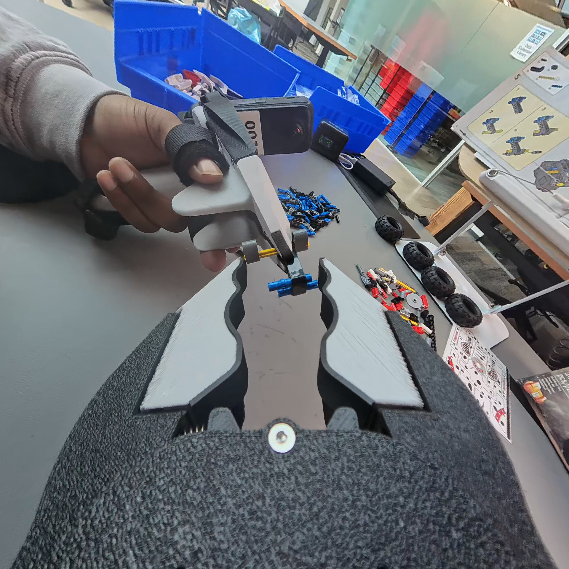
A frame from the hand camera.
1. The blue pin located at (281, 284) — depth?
I'd say 0.130 meters.
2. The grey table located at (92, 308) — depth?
I'd say 0.174 meters.
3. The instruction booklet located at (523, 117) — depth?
I'd say 0.326 meters.
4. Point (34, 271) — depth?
I'd say 0.172 meters.
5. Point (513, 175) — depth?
I'd say 0.312 meters.
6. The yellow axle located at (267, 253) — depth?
I'd say 0.139 meters.
